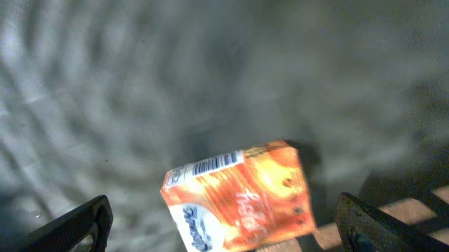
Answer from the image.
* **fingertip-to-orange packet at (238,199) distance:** 1.7 centimetres.
